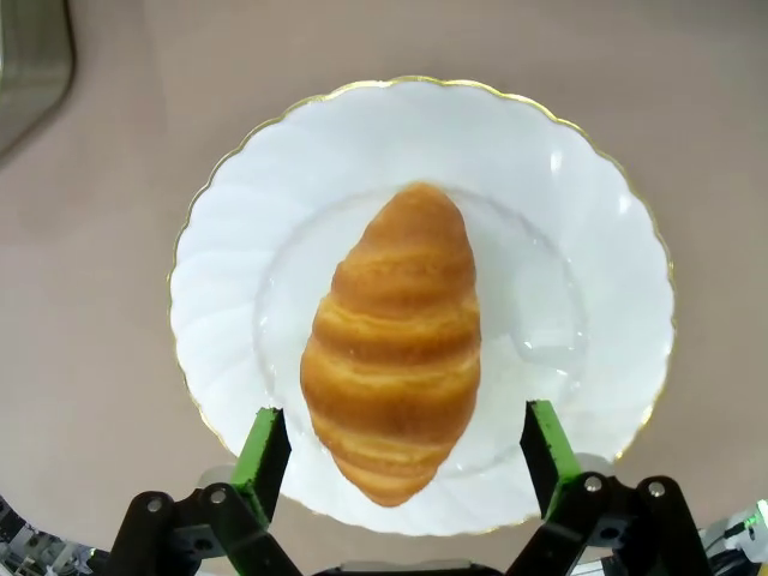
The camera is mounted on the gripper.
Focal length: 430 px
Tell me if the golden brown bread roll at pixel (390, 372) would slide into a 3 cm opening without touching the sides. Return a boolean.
False
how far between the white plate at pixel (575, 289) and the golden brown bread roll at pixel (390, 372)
8.0 cm
